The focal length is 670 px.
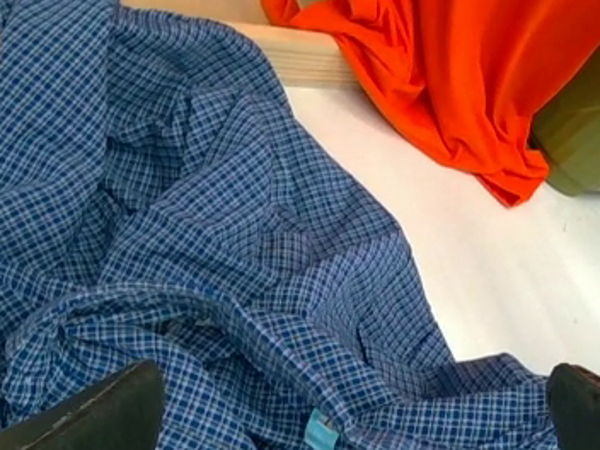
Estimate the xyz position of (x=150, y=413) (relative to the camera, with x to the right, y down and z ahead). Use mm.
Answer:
(-31, 40, 141)

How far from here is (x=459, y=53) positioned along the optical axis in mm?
624

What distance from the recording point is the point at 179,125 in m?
0.458

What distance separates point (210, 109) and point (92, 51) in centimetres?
7.8

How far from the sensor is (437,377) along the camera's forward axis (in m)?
0.481

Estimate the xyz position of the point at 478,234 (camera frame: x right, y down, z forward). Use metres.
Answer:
(0.175, 0.009, 0.642)

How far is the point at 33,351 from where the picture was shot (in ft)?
1.079

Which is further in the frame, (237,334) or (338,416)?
(237,334)

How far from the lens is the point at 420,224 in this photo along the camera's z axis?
610mm

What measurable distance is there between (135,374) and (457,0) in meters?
0.543

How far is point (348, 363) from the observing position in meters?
0.371

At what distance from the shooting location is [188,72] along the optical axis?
0.525m

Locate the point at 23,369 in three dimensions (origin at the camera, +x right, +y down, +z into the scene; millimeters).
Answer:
(-132, 69, 326)

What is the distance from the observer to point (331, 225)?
0.512 m

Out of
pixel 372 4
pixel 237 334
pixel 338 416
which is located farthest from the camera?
pixel 372 4

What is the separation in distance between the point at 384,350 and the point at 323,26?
306mm

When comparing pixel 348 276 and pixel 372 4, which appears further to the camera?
pixel 372 4

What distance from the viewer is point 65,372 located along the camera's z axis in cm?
34.1

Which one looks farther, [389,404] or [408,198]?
[408,198]

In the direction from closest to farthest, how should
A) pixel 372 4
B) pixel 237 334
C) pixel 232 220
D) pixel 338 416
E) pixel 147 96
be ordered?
pixel 338 416 < pixel 237 334 < pixel 232 220 < pixel 147 96 < pixel 372 4

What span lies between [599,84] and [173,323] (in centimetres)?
52.6

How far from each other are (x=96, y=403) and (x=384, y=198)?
507 millimetres

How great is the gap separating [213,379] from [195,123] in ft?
0.586
